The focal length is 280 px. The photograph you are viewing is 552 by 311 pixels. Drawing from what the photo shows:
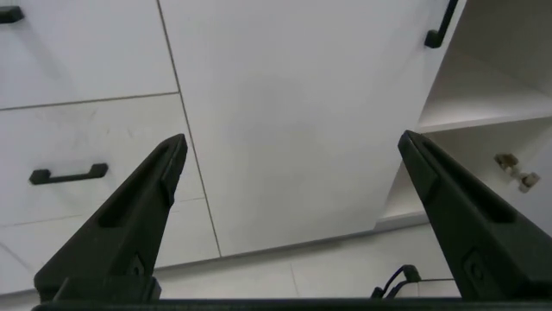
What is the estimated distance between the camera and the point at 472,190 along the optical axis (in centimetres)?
9.2

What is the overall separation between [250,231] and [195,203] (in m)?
0.146

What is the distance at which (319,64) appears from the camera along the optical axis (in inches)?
15.53

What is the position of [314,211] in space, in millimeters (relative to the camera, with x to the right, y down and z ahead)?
(84, 111, 607)

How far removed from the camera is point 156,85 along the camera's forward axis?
0.373 metres

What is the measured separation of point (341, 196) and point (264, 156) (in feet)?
0.677

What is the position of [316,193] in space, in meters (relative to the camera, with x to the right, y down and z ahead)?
(0.084, 0.067, 0.571)

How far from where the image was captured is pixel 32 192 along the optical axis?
459 millimetres

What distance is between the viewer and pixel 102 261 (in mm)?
68

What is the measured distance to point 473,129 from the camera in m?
0.781

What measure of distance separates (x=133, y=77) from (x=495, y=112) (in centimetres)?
66.5

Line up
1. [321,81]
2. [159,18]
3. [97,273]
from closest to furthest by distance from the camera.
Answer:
[97,273]
[159,18]
[321,81]

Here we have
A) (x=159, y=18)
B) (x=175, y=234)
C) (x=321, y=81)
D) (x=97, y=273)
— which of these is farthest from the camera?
(x=175, y=234)

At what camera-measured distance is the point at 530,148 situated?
25.98 inches

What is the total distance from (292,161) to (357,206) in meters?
0.219

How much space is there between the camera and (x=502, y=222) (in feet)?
0.266

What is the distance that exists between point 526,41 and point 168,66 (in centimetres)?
76.9

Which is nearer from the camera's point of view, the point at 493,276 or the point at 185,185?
the point at 493,276

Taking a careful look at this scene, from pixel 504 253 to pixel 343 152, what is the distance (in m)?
0.449

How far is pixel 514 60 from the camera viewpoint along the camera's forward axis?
668 mm

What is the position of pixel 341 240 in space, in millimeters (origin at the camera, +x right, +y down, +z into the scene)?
(185, 228, 797)

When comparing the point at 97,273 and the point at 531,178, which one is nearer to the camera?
the point at 97,273
